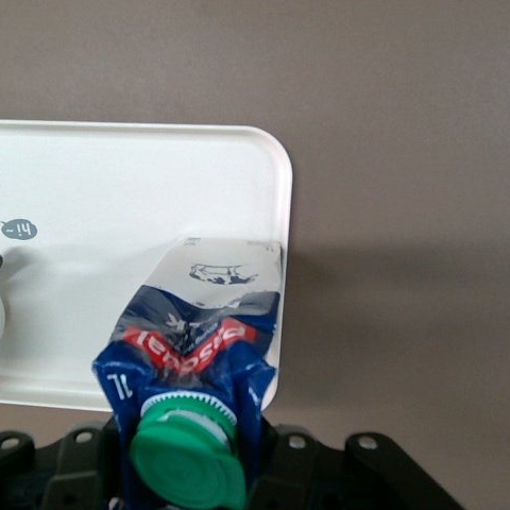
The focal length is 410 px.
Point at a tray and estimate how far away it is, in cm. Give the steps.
Location: (84, 202)
Opposite edges: (77, 408), (85, 124)
Apparent size = sqrt((85 - 77)**2 + (408 - 124)**2) = 284 px
Actual size ~ 22.3 cm
Depth = focal length * actual size / apparent size = 410 * 22.3 / 284 = 32.2 cm
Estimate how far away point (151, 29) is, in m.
0.282
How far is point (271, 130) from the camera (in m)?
0.288
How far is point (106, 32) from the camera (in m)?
0.284
